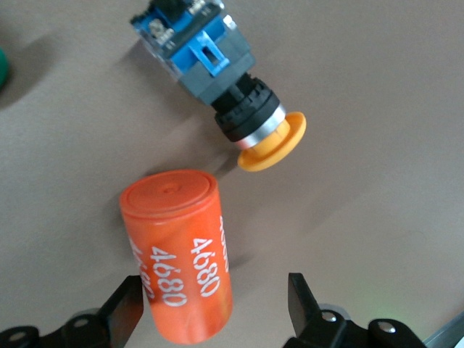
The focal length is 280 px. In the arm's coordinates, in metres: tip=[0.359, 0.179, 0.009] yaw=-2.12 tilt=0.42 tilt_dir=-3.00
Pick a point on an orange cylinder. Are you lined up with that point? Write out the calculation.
Orange cylinder: pixel (170, 208)
Where the gripper would land: (216, 283)
Gap right in the image ≈ -0.021 m
Gap up in the image ≈ 0.065 m
Image right, in the arm's axes = (cos(yaw), sin(yaw)) = (cos(-2.12), sin(-2.12)) = (-0.522, -0.853)
Image up, in the arm's axes = (-sin(yaw), cos(yaw)) = (0.853, -0.522)
Move = gap right × image right + gap up × image up = -0.021 × (-0.522, -0.853) + 0.065 × (0.853, -0.522) = (0.066, -0.016) m
New position = tip + move = (0.359, 0.179) + (0.066, -0.016) = (0.425, 0.163) m
Length of the move = √(0.066² + (-0.016)²) = 0.068 m
Lined up (within 0.02 m)? 0.068 ≥ 0.02, so no
